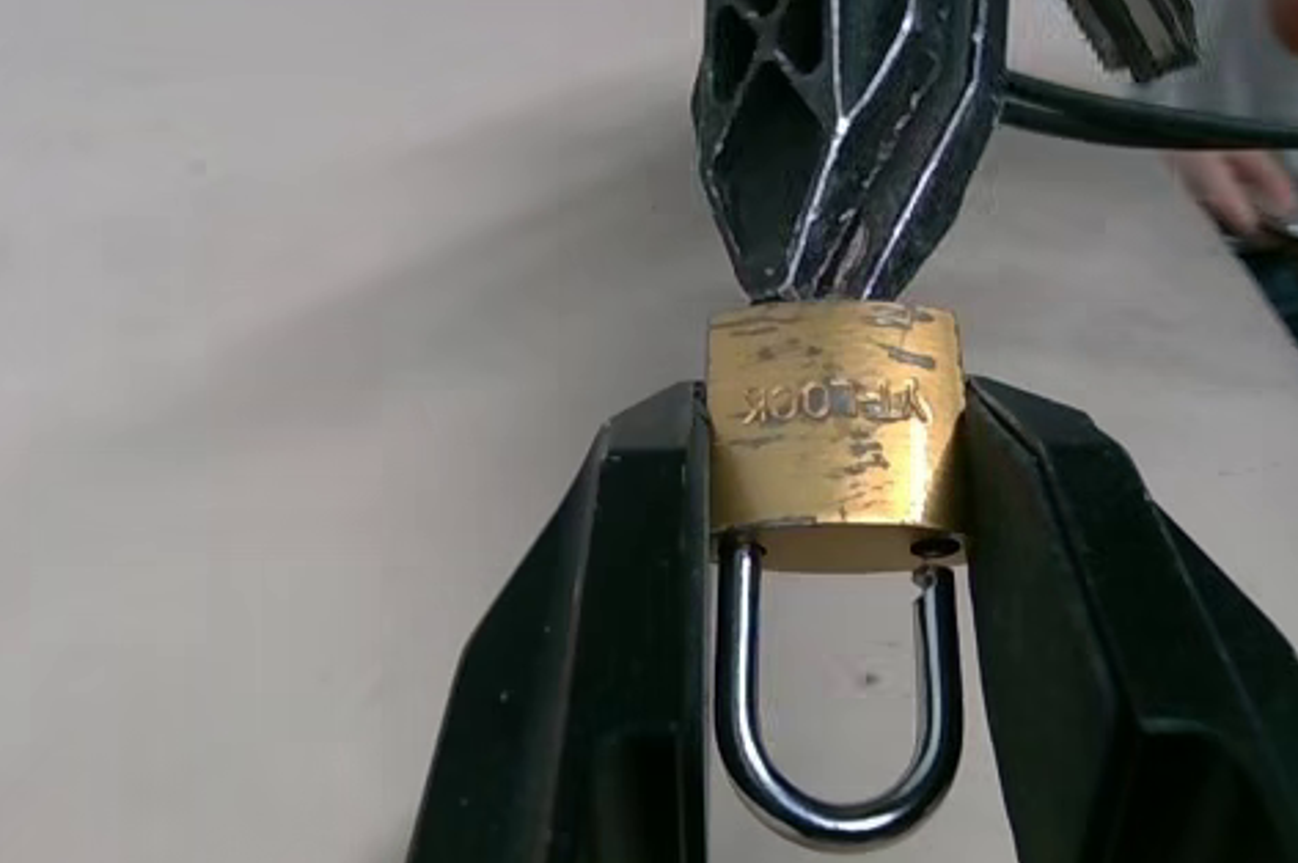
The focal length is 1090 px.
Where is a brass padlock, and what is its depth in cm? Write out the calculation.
Position in the image: (834, 394)
Edge pixels: (836, 303), (836, 570)
Size in the image = 570 − 303 = 267 px
True size ≈ 2.4 cm
Depth = focal length × true size ÷ size in the image = 1090 × 2.4 ÷ 267 = 9.8 cm
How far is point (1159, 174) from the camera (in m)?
0.363
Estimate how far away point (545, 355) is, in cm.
22.1
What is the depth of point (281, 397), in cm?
19.6
